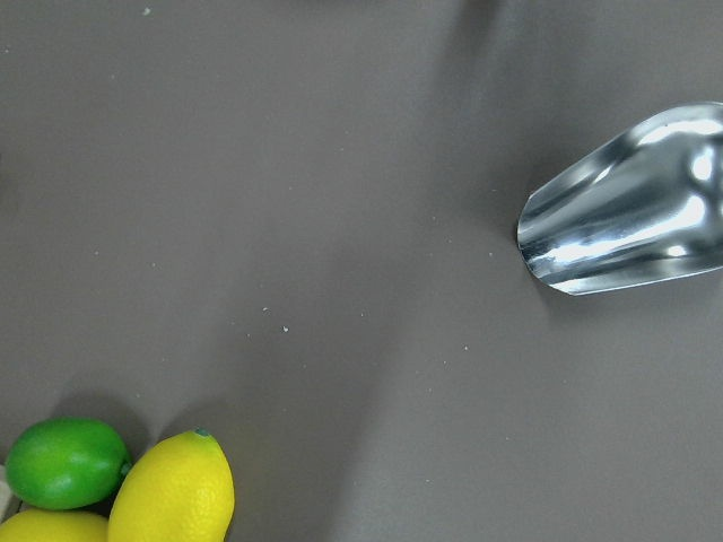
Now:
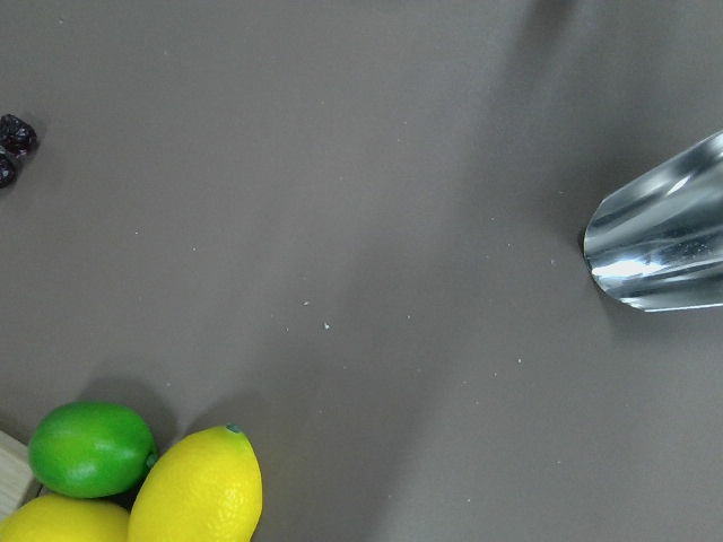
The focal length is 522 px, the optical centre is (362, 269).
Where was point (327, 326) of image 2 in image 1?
[285, 329]
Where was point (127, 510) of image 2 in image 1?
[105, 518]
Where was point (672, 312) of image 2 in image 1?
[601, 293]
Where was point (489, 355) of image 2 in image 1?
[438, 345]
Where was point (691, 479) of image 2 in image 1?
[626, 444]
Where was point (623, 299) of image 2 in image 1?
[555, 285]
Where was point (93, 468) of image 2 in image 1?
[69, 480]
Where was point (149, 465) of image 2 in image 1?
[124, 473]
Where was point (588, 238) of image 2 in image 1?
[521, 231]
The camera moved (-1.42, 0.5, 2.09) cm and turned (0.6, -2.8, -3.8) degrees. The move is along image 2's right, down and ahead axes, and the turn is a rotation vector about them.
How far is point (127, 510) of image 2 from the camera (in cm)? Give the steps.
Same point in image 1: (105, 518)
Lens distortion: small
Corrected for the turn = (105, 518) rotated by (-0.6, 2.8, 3.8) degrees = (119, 502)
Parallax in x = 119 − 127 = -8 px, too small to triangulate
Estimated depth ≈ 30.7 cm
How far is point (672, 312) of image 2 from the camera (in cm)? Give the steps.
Same point in image 1: (601, 293)
Lens distortion: small
Corrected for the turn = (601, 293) rotated by (-0.6, 2.8, 3.8) degrees = (630, 316)
Parallax in x = 630 − 672 = -42 px
Pixels from centre = 630 − 362 = 268 px
Depth = (focal length × move right − pixels from centre × move ahead) ÷ parallax = (522 × (-1.42) − 268 × 2.09) ÷ (-42) = (-741.24 − 560.12) ÷ (-42) = -1301.36 ÷ (-42) = 31.0 cm
